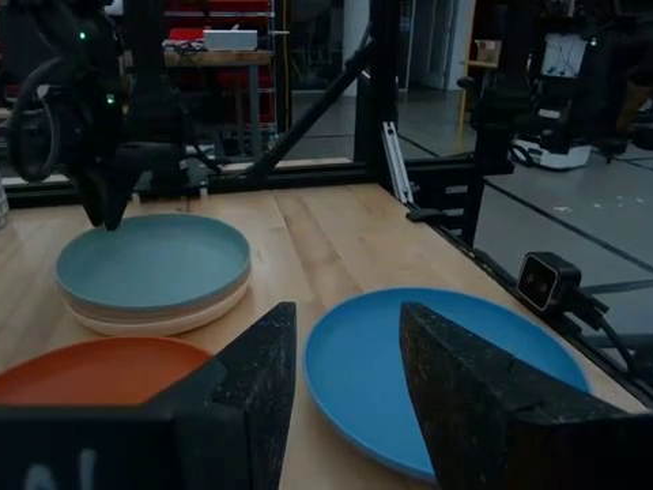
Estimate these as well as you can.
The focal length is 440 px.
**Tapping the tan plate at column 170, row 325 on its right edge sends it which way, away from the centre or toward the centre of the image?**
Away from the centre.

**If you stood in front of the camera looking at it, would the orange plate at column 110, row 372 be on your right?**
Yes.

